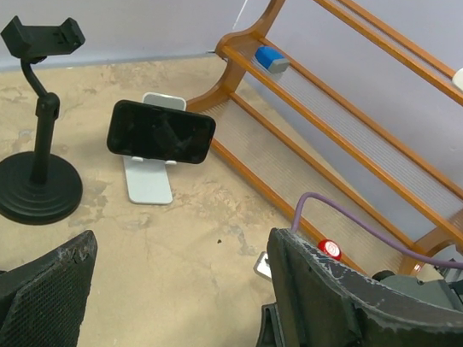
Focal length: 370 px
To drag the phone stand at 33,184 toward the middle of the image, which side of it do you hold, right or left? right
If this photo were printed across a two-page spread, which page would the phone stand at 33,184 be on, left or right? left
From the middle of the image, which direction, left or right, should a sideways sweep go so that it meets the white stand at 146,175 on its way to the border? left
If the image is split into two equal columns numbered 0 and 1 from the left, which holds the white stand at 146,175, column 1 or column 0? column 0
